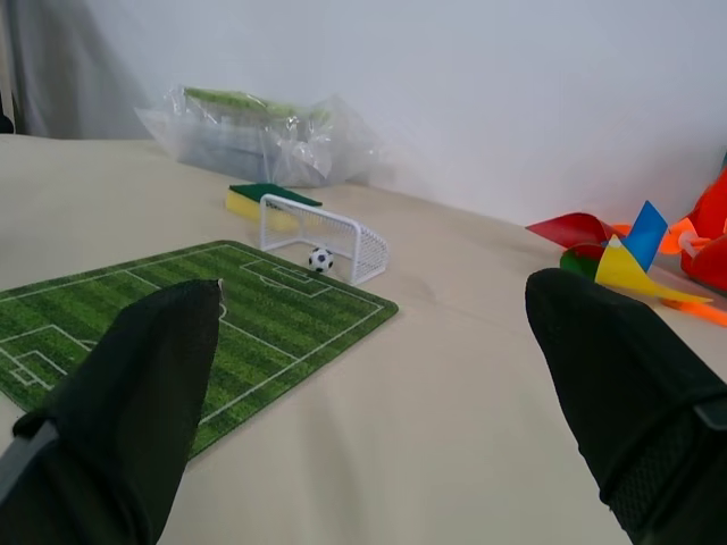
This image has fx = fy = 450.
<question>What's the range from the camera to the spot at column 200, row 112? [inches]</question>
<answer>around 29.6 in</answer>
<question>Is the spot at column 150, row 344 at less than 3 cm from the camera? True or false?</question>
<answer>false</answer>
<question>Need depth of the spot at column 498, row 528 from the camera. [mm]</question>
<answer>around 179 mm</answer>
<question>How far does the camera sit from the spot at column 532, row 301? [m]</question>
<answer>around 0.096 m</answer>
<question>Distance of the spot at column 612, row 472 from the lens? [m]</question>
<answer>around 0.071 m</answer>
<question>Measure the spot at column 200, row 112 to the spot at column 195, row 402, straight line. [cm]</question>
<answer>around 76.7 cm</answer>
